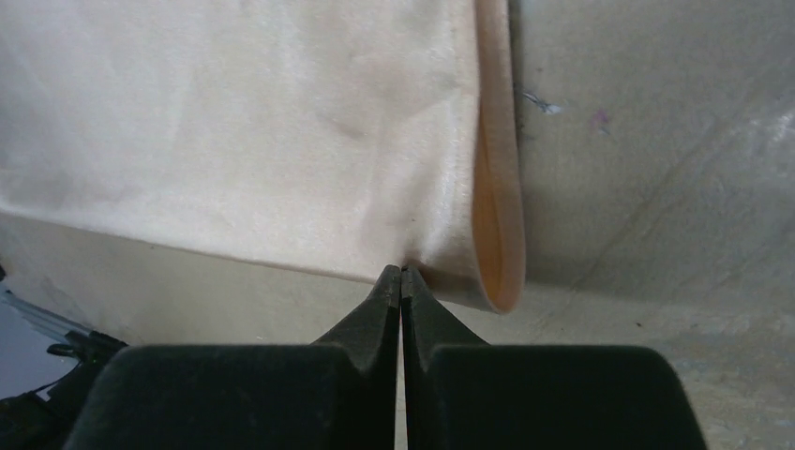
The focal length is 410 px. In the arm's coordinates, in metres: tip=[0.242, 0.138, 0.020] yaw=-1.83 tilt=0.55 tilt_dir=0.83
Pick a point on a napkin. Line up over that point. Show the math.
Napkin: pixel (234, 122)
Spot straight below the gripper: (412, 258)
Offset right in the picture ≈ -0.076 m
Offset up in the picture ≈ 0.042 m
Picture right, in the arm's axes = (cos(yaw), sin(yaw)) = (cos(-1.83), sin(-1.83)) = (-0.256, -0.967)
Picture up, in the arm's axes = (-sin(yaw), cos(yaw)) = (0.967, -0.256)
Move = offset right × picture right + offset up × picture up = -0.076 × (-0.256, -0.967) + 0.042 × (0.967, -0.256) = (0.060, 0.063) m
Target = tip + move = (0.242, 0.138) + (0.060, 0.063) = (0.302, 0.201) m
Length of the move = √(0.060² + 0.063²) = 0.087 m
Already lined up (within 0.02 m)? 0.087 ≥ 0.02, so no
